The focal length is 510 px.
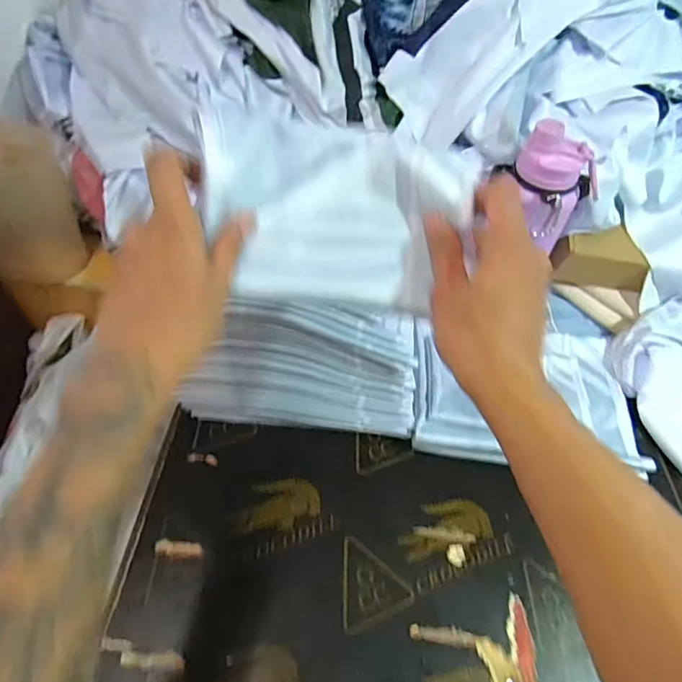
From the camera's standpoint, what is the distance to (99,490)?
0.246 metres

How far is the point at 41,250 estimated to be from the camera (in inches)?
29.12

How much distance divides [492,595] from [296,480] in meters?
0.243

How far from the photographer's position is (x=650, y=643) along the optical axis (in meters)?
0.230

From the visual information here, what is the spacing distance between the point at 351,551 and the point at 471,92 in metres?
0.579

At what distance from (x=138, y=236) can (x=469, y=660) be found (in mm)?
492

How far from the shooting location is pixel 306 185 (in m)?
0.358

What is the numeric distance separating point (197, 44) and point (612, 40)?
20.89 inches

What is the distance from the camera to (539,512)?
28.5 centimetres

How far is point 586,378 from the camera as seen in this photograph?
0.710 meters

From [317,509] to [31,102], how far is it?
2.269 feet

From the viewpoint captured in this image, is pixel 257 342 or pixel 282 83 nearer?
pixel 257 342

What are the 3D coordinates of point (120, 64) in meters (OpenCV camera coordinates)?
(-0.298, -0.374, 0.693)

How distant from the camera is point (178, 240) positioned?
0.966 feet

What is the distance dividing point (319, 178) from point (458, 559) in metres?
0.429

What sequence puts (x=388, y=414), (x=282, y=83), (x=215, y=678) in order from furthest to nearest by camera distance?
(x=282, y=83)
(x=388, y=414)
(x=215, y=678)

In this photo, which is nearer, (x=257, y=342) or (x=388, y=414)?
(x=257, y=342)

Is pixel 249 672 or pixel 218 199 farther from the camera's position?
pixel 249 672

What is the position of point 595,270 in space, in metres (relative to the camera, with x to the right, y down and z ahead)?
(0.371, -0.102, 0.748)

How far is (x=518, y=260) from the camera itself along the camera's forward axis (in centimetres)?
31.0

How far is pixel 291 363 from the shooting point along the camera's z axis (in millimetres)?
589

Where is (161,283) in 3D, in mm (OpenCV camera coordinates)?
(-100, -32, 286)

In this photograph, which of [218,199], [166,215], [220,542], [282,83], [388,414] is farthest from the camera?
[282,83]
